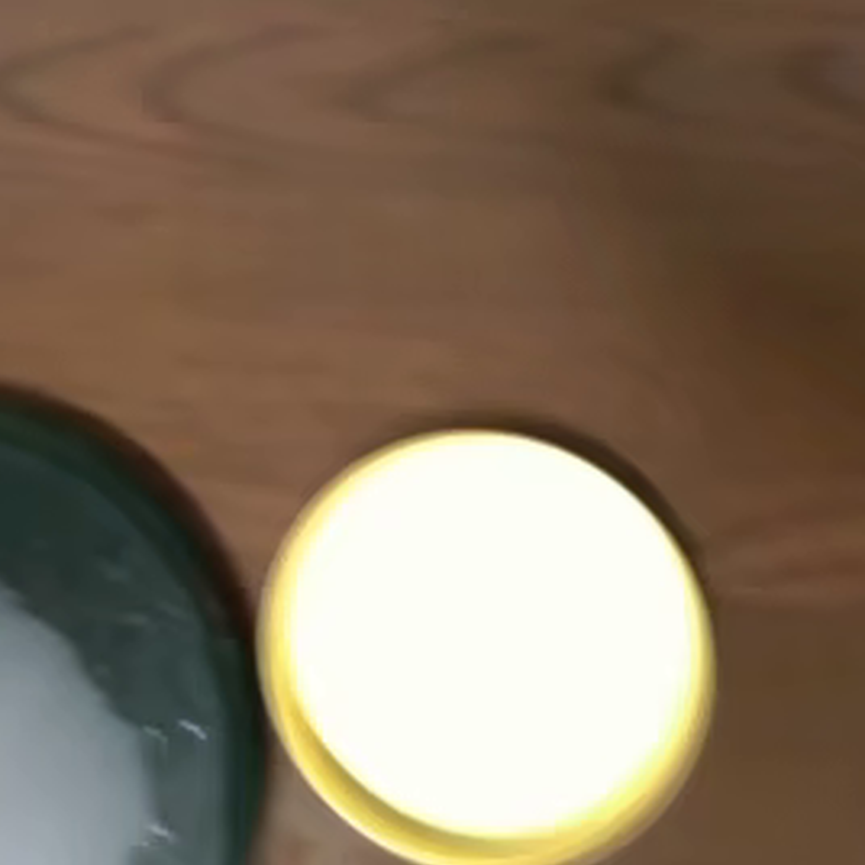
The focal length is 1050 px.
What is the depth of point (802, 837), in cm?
44.7
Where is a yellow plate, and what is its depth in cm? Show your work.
Pixel: (482, 647)
Edge pixels: (324, 492), (650, 818)
Size in the image = sqrt((650 - 324)**2 + (818 - 492)**2) = 461 px
Actual size ~ 20.4 cm
Distance = focal length * actual size / size in the image = 1050 * 20.4 / 461 = 46.5 cm
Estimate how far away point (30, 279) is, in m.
0.55
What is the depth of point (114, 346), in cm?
53.5
